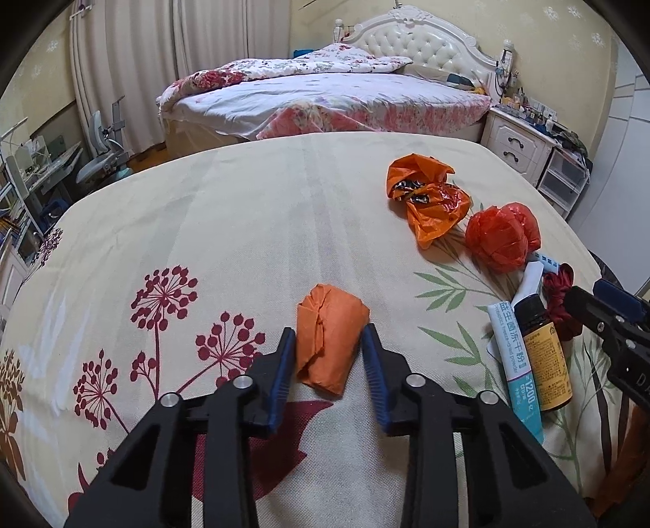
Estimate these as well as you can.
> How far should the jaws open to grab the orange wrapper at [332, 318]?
3.1 cm
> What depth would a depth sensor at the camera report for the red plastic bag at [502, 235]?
13.4 cm
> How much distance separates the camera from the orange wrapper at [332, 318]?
12.0 cm
